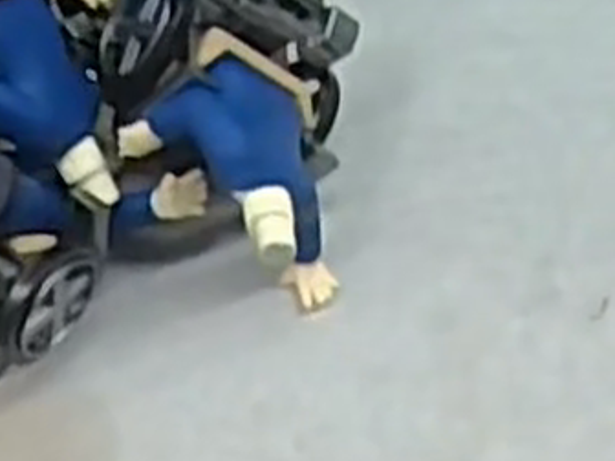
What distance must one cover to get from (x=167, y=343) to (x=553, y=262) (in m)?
0.08

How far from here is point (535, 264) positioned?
0.31 metres

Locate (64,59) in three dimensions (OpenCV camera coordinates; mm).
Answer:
(-49, -35, 292)

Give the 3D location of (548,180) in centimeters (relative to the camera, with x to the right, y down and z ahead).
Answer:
(5.3, -1.1, 32.0)

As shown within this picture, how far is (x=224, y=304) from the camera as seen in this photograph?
30.4 centimetres

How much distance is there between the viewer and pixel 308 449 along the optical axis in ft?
0.94

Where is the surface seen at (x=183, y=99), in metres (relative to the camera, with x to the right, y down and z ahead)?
(-0.024, -0.025, 0.277)

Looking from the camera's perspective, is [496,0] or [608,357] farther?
[496,0]

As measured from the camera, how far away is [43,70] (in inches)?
11.25

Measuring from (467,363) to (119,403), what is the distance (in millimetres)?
71

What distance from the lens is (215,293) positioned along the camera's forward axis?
1.003 feet

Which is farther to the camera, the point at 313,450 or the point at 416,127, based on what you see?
the point at 416,127

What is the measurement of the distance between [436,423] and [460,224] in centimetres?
4.8

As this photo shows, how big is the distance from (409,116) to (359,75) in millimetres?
17

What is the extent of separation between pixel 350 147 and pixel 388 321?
0.05 meters

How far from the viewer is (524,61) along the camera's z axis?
1.114ft

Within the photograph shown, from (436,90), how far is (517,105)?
0.02 metres

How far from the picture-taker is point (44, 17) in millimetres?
291

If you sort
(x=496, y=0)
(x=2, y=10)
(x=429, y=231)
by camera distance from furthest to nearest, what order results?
(x=496, y=0), (x=429, y=231), (x=2, y=10)

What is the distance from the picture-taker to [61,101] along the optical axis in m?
0.29

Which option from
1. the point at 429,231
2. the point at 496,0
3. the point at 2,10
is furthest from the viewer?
the point at 496,0

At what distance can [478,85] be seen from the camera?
33.5cm
